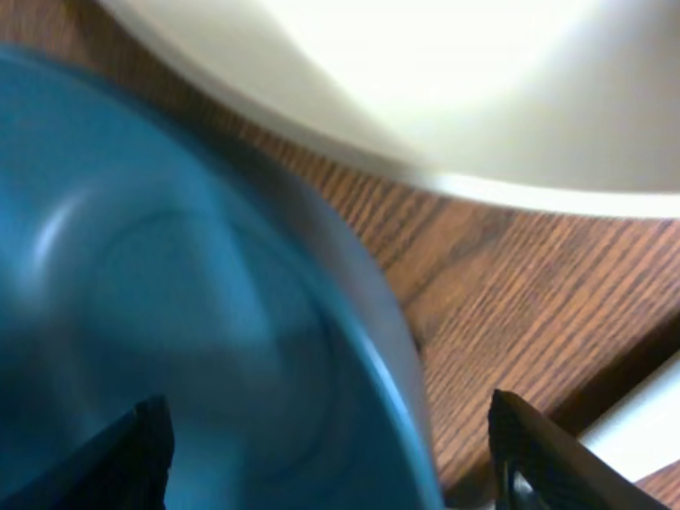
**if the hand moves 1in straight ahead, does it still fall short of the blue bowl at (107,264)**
yes

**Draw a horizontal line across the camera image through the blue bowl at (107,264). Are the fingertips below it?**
yes

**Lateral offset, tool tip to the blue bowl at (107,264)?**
left by 2.7in

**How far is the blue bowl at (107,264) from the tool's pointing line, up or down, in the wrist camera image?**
up by 0.2in

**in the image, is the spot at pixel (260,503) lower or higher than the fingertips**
lower

